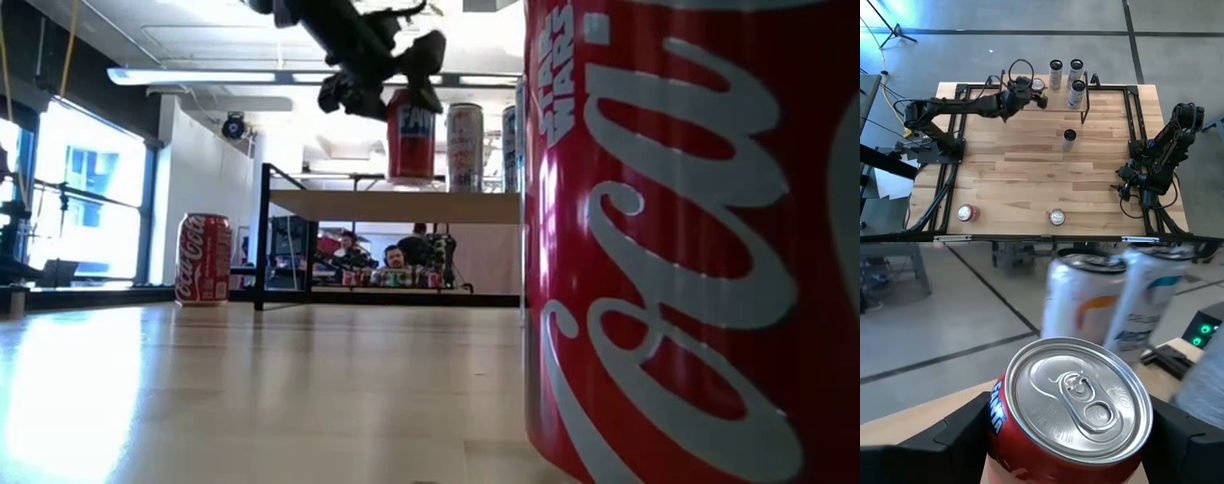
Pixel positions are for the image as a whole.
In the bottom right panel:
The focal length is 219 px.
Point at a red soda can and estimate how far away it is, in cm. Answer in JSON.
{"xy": [1070, 400], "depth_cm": 8.0}
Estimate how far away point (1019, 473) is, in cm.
7.5
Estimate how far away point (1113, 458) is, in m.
0.068
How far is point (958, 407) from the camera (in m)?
0.240
